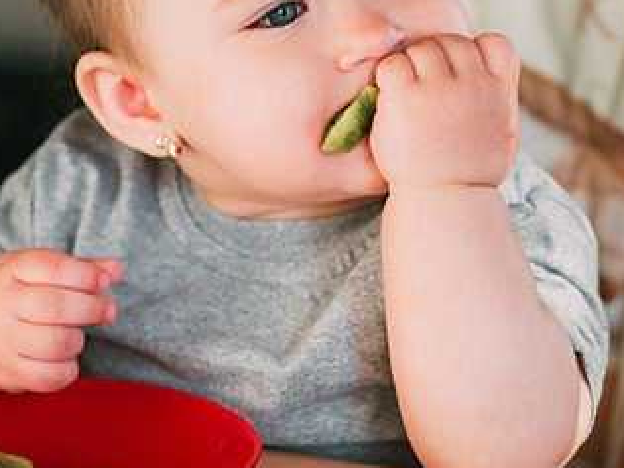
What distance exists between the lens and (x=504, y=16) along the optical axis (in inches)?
47.1

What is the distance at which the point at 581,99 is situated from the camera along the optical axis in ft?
3.90

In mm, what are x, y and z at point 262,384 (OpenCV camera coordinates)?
(-25, 75, 968)

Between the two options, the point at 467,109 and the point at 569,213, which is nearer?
the point at 467,109

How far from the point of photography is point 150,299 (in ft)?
3.32

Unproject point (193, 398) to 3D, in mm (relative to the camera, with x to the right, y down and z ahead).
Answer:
(-56, 77, 910)

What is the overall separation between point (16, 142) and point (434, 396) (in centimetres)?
172

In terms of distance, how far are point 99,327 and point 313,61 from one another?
224mm

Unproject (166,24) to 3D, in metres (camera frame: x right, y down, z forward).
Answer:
(-0.07, -0.10, 0.92)

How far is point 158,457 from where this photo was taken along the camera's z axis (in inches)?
35.5

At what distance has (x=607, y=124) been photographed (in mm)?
1178

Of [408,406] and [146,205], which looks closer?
[408,406]

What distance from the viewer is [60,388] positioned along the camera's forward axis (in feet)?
2.98

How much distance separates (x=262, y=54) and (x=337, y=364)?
17cm

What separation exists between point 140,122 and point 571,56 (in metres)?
0.33

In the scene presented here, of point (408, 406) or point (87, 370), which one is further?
point (87, 370)

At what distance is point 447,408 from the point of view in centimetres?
85

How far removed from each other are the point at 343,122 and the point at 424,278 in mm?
81

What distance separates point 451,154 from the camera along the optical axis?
32.9 inches

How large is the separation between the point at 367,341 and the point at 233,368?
0.24 feet

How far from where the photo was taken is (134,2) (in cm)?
93
